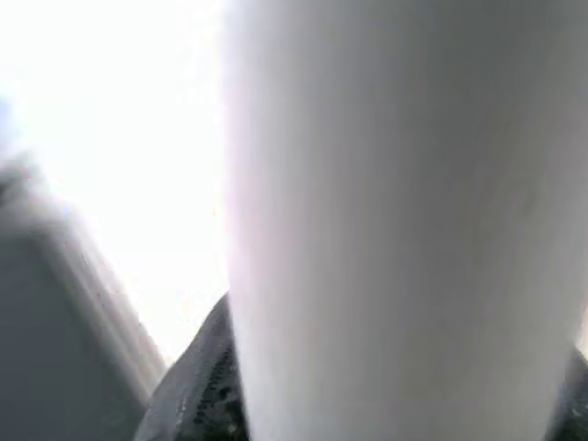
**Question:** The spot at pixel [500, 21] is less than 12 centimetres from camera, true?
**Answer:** Yes.

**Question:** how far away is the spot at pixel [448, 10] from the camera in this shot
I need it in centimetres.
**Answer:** 5 centimetres.

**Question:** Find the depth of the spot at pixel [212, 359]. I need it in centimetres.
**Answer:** 7 centimetres.

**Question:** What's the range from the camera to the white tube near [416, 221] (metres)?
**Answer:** 0.05 metres.

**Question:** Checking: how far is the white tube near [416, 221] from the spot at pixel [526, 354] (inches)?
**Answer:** 1 inch.

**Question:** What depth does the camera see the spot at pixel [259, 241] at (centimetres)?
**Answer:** 6 centimetres.

